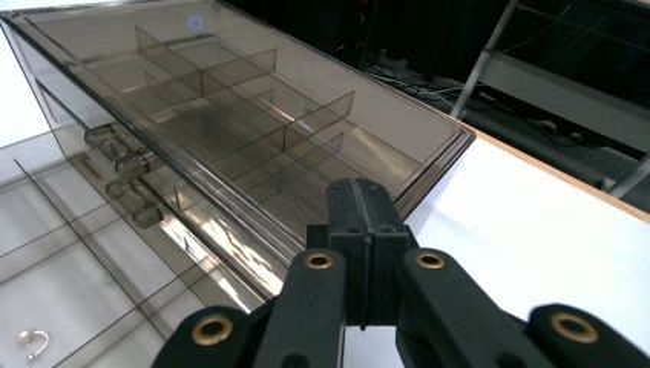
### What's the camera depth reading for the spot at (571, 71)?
155.4 cm

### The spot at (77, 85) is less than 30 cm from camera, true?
yes

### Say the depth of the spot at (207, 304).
19.0 cm

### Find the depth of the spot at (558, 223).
29.7 cm

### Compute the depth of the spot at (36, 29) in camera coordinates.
17.5 cm

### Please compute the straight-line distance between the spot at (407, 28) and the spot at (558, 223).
184.4 cm

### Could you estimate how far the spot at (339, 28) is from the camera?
150.0 cm

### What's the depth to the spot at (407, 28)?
187.8 cm

